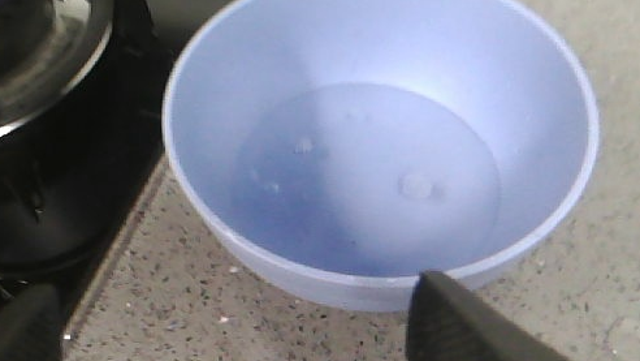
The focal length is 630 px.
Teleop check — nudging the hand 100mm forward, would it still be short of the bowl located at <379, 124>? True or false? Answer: true
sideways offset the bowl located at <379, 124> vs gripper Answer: right by 67mm
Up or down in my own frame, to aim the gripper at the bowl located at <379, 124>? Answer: down
